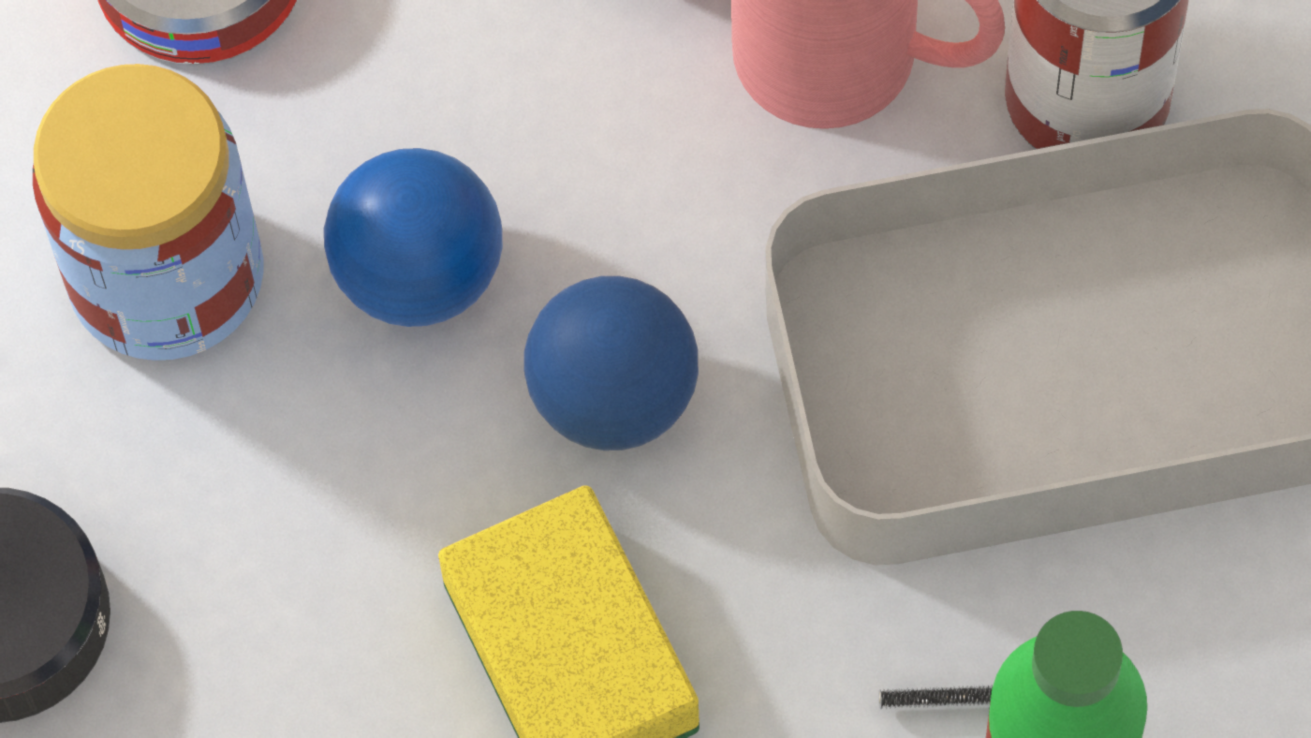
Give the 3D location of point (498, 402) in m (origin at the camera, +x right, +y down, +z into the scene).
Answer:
(-0.061, 0.013, 1.757)

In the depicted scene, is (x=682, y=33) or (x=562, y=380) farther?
(x=682, y=33)

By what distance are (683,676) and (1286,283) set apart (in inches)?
11.49

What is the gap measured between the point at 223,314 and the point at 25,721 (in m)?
0.174

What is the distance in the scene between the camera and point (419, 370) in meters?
1.763

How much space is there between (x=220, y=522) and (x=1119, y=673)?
0.385 m

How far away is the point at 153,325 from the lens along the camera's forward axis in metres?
1.731

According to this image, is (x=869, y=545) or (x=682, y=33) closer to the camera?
(x=869, y=545)

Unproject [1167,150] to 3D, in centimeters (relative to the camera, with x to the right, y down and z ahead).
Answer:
(19.9, -8.5, 176.2)

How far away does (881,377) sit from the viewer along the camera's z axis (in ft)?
5.754

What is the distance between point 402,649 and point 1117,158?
1.102 feet

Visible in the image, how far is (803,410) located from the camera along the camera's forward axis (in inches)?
66.97

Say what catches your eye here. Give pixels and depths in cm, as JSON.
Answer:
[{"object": "ball", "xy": [413, 237], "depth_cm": 171.4}]

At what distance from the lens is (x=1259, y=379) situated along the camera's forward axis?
1.750m

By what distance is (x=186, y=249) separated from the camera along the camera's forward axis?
5.522 feet

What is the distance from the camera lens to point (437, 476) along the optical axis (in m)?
1.745

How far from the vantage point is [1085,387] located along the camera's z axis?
68.90 inches
